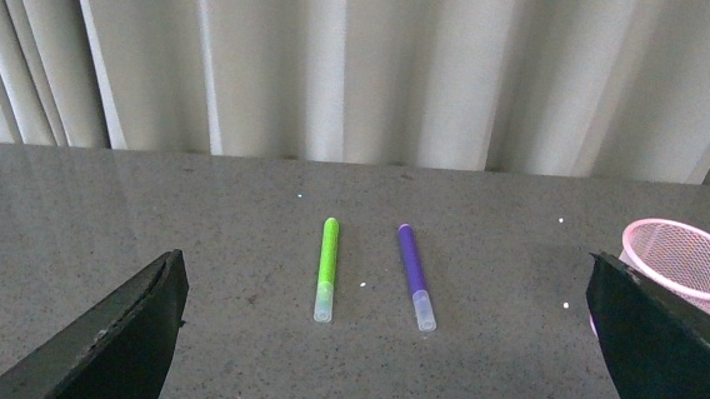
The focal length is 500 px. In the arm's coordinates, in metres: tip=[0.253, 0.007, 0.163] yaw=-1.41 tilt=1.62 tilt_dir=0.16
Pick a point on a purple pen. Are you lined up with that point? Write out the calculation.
Purple pen: at (413, 274)
Where the gripper would land if lowered straight down: below the image
Gap right in the image ~ 0.072 m
Gap up in the image ~ 0.301 m
Image right, in the arm's axes = (cos(yaw), sin(yaw)) = (cos(-1.41), sin(-1.41)) = (0.160, -0.987)
Image up, in the arm's axes = (-sin(yaw), cos(yaw)) = (0.987, 0.160)
Move = gap right * image right + gap up * image up = 0.072 * (0.160, -0.987) + 0.301 * (0.987, 0.160) = (0.309, -0.023) m
Goal = tip + move = (0.253, 0.007) + (0.309, -0.023) = (0.562, -0.016) m
Distance to move = sqrt(0.309**2 + (-0.023)**2) = 0.310 m
Lined up (within 0.02 m)? 0.310 >= 0.02, so no
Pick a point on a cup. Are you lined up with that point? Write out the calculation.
Cup: at (684, 260)
Where the gripper would land if lowered straight down: below the image
Gap right in the image ~ 0.303 m
Gap up in the image ~ 0.268 m
Image right, in the arm's axes = (cos(yaw), sin(yaw)) = (cos(-1.41), sin(-1.41)) = (0.160, -0.987)
Image up, in the arm's axes = (-sin(yaw), cos(yaw)) = (0.987, 0.160)
Move = gap right * image right + gap up * image up = 0.303 * (0.160, -0.987) + 0.268 * (0.987, 0.160) = (0.313, -0.256) m
Goal = tip + move = (0.253, 0.007) + (0.313, -0.256) = (0.566, -0.249) m
Distance to move = sqrt(0.313**2 + (-0.256)**2) = 0.404 m
Lined up (within 0.02 m)? 0.404 >= 0.02, so no
